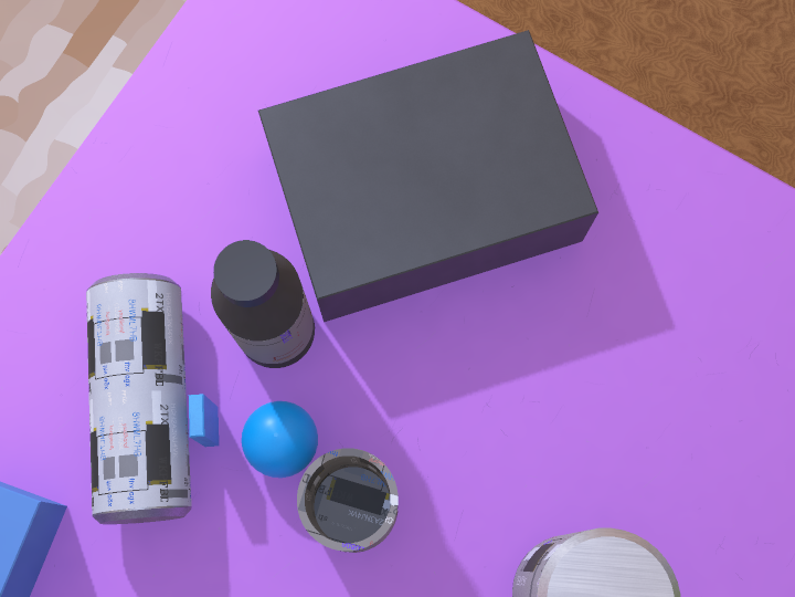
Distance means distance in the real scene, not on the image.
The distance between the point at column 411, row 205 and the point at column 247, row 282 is 5.0 inches.
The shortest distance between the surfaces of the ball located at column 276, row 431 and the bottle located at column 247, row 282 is 0.9 inches.
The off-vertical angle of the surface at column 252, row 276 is 90°.
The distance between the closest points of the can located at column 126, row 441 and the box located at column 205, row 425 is 0.2 inches.
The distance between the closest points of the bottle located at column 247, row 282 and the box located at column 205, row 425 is 1.3 inches.
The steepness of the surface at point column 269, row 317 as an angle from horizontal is 69°.
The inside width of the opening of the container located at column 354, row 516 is 1.7 inches.
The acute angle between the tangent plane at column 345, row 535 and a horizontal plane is 0°.
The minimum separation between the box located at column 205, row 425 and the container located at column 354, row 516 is 2.3 inches.
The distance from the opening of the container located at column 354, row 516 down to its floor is 2.5 inches.
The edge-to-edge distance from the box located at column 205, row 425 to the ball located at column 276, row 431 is 0.6 inches.
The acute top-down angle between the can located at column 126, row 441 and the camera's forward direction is 5°.
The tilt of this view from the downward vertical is 14°.
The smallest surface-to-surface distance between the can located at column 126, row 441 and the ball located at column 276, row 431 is 1.2 inches.
